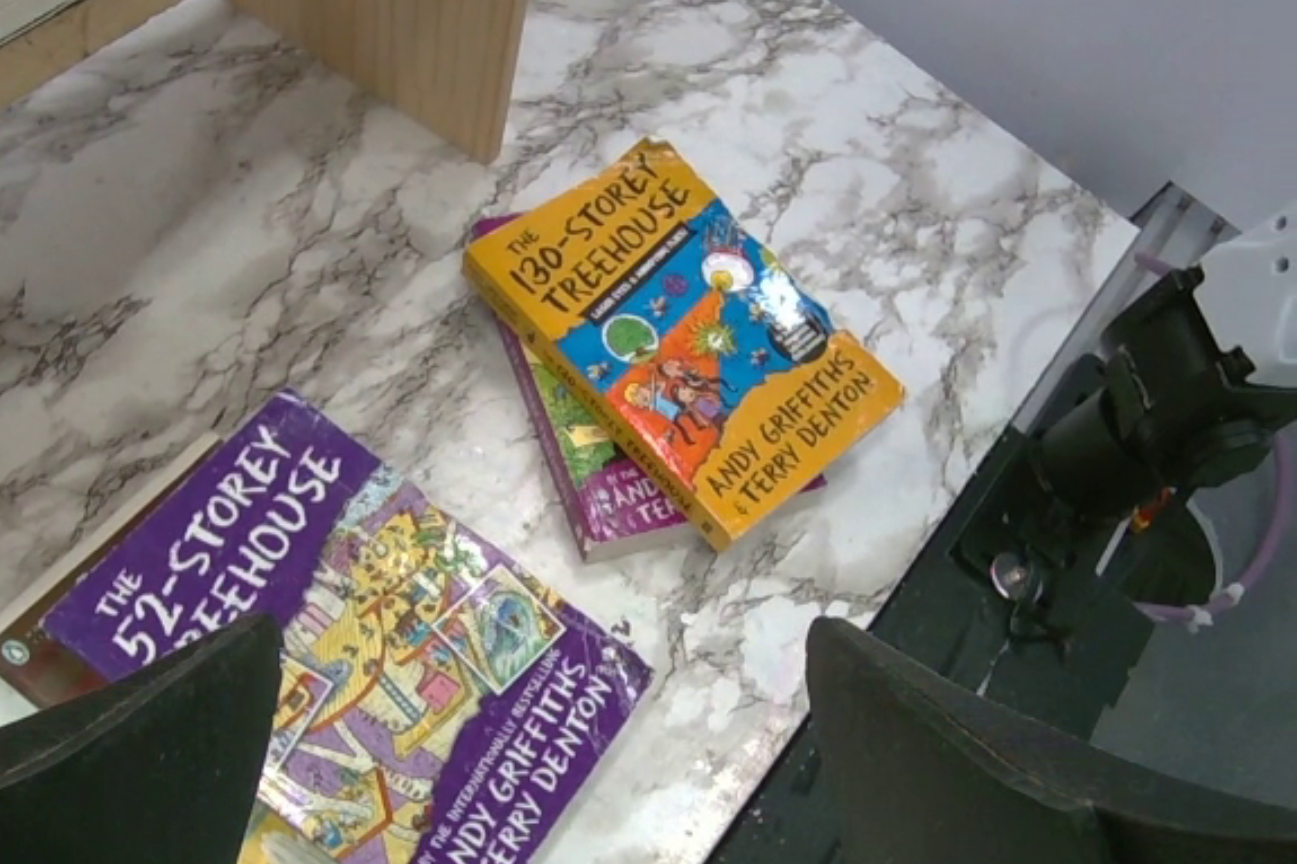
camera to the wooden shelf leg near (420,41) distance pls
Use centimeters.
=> 48.4cm
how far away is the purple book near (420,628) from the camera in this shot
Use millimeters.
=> 349mm
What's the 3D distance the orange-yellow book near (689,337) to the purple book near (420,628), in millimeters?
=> 201mm
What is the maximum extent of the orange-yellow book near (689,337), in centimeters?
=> 19.7cm
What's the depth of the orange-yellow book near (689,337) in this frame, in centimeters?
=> 44.3cm
